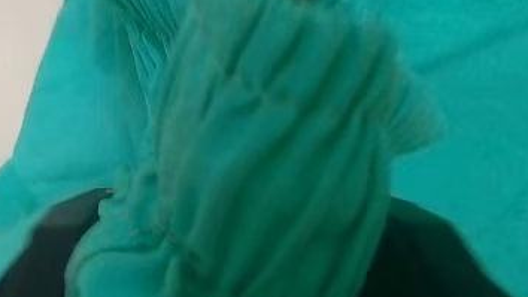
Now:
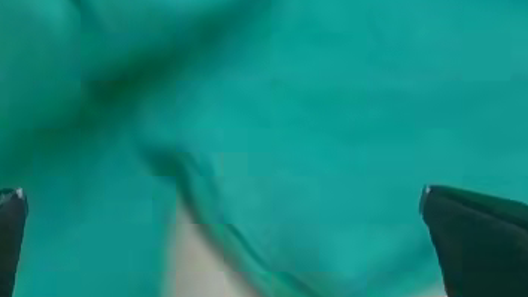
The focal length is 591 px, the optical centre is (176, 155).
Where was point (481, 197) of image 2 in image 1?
on the gripper
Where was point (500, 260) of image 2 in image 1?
on the gripper
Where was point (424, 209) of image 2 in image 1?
on the gripper
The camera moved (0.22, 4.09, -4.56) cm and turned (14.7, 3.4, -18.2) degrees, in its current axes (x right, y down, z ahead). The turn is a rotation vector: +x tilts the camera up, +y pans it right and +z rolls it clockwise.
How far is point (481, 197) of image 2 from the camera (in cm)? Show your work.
Same point in image 1: it moves with the camera, so can't triangulate
Depth ≈ 9.1 cm
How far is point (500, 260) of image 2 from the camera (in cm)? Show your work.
Same point in image 1: it moves with the camera, so can't triangulate
Depth ≈ 7.9 cm
